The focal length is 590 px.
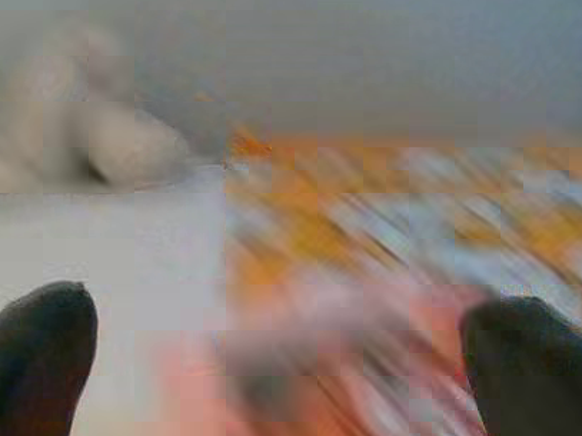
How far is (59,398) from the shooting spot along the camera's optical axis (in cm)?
8.0

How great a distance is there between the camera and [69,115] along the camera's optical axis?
3.286 feet

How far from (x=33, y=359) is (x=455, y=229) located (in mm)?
721

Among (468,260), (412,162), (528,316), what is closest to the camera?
(528,316)

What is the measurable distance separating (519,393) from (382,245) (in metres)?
0.622

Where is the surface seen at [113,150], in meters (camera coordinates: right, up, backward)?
(-0.297, 0.112, -0.952)

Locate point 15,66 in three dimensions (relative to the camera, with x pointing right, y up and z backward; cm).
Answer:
(-47.5, 26.2, -96.7)

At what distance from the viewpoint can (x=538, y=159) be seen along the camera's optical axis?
96.9cm

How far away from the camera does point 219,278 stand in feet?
2.048

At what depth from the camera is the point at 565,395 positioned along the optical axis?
0.246 ft

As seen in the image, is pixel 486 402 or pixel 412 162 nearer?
pixel 486 402

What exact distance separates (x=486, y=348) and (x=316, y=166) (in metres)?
0.853

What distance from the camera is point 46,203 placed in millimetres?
846

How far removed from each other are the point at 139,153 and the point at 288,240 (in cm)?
36.8

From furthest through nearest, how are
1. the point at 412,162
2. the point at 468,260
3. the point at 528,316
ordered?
the point at 412,162
the point at 468,260
the point at 528,316

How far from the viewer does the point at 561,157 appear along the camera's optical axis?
974 millimetres

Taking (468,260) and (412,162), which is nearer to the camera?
(468,260)

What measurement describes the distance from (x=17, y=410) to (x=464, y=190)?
85.3 centimetres

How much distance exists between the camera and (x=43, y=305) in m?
0.086

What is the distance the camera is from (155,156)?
3.151 ft

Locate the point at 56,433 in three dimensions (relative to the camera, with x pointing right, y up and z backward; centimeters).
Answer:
(-3.4, -3.2, -7.9)

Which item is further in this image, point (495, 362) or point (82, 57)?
point (82, 57)
